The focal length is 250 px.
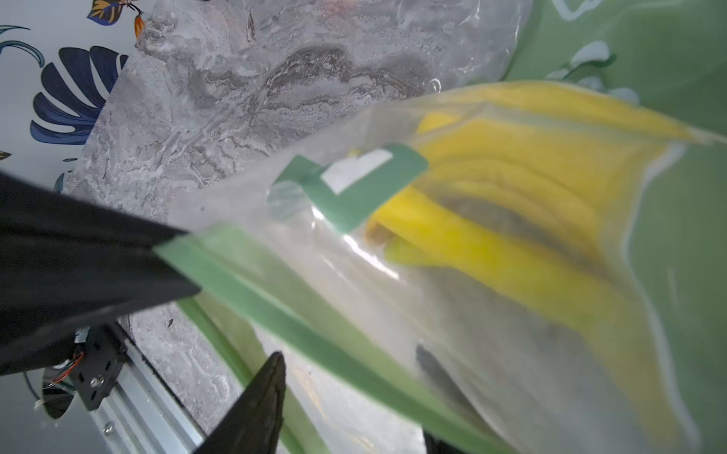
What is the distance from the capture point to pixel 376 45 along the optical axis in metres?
0.272

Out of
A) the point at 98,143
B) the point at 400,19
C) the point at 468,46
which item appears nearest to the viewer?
the point at 468,46

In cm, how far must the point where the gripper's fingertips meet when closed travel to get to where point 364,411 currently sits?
13.7

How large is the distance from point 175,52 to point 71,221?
19.24 inches

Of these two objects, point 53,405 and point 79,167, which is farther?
point 79,167

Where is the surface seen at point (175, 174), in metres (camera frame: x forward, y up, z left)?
(0.345, 0.060, 0.240)

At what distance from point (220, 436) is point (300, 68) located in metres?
0.328

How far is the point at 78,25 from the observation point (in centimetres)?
46.2

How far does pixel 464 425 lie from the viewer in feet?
0.201

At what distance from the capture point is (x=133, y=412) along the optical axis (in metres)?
0.284

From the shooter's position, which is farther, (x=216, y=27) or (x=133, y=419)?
(x=216, y=27)

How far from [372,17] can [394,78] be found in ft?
0.280

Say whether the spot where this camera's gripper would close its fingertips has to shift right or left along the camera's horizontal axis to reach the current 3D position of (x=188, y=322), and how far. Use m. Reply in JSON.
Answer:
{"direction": "left", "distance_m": 0.183}

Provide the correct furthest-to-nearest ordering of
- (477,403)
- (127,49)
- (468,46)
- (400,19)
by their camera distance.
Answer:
(127,49) > (400,19) > (468,46) > (477,403)

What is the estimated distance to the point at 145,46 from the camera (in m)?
0.453

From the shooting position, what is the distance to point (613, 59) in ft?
0.604

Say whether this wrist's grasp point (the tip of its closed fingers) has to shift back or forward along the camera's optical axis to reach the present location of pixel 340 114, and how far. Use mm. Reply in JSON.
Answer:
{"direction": "forward", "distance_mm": 174}

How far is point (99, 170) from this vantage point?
42.1 centimetres

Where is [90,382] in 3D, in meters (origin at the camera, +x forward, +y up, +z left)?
(0.302, -0.179, 0.311)

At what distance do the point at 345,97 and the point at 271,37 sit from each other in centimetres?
15.4

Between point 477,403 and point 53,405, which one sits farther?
point 53,405

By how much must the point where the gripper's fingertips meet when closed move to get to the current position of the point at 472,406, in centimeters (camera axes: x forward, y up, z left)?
(6.6, -5.9, -7.6)

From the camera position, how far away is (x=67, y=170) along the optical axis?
0.497 metres

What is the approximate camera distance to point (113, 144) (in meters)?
0.423

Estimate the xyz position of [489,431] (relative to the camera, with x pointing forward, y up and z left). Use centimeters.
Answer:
(15.5, -11.9, -8.4)

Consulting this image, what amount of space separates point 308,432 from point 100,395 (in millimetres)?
274

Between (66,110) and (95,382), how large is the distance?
474 mm
